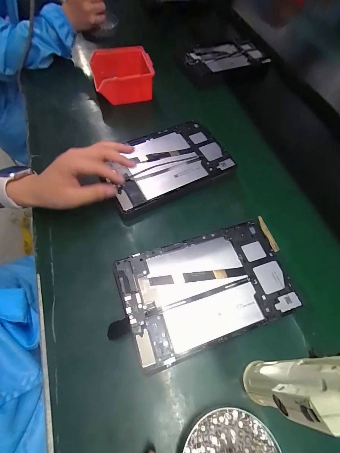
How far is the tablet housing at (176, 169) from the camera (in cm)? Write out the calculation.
Edges: (118, 207), (230, 156)
Actual size ≈ 23.6 cm
Size in pixels = √((230 − 118)² + (207 − 156)²) = 123 px
Focal length ≈ 230 px
Depth = focal length × actual size / size in pixels = 230 × 23.6 / 123 = 44.1 cm
